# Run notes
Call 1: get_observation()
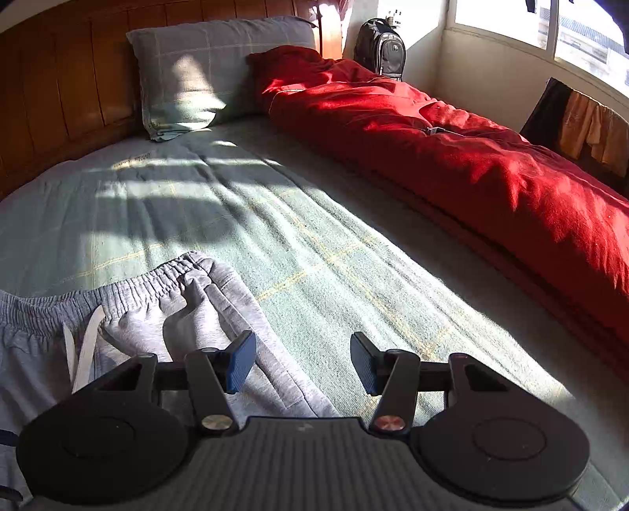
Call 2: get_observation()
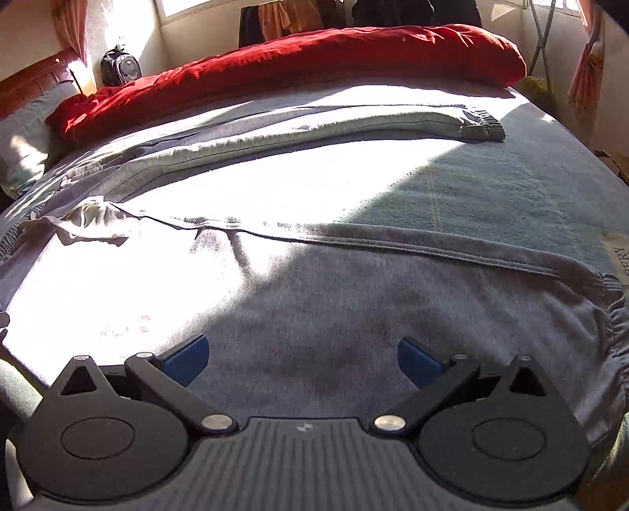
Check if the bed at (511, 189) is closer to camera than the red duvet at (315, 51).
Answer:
yes
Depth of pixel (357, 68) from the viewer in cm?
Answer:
62.2 centimeters
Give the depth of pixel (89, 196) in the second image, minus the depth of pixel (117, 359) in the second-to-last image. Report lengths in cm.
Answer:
12.9 centimeters
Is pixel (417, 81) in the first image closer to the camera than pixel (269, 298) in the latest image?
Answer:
no
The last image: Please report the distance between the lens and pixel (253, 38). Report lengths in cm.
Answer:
136.9 centimeters
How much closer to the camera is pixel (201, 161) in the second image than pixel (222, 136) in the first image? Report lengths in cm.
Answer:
32.1 centimeters
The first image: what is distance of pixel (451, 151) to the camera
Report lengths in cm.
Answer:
40.1 centimeters
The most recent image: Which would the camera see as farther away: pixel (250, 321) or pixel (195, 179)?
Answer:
pixel (195, 179)
